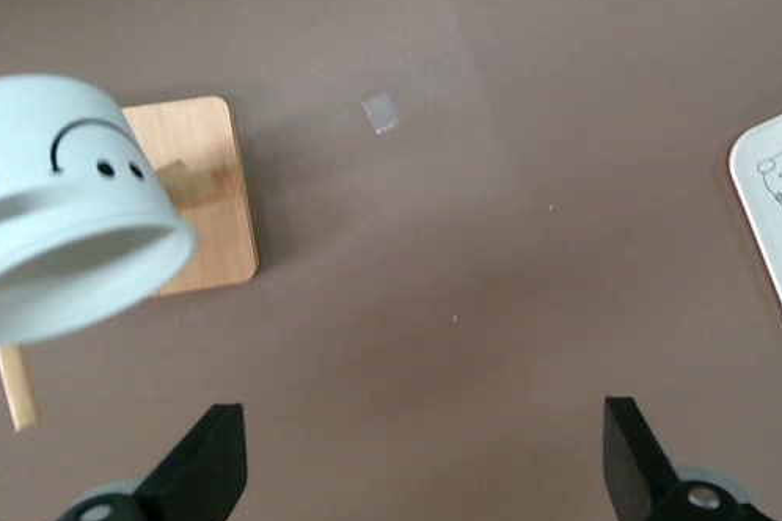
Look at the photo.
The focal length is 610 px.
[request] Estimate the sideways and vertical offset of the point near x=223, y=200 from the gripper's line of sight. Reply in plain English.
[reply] The sideways and vertical offset from the gripper's axis to the point near x=223, y=200 is 0.196 m to the left and 0.018 m up.
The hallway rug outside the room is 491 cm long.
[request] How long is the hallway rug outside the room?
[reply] The hallway rug is 491 cm long.
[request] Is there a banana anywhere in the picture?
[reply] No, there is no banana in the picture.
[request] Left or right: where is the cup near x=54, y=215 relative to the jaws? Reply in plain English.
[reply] The side of the gripper that the cup near x=54, y=215 is on is the left.
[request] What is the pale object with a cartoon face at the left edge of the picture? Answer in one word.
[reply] Mug
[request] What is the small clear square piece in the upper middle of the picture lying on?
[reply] It is lying on the brown surface.
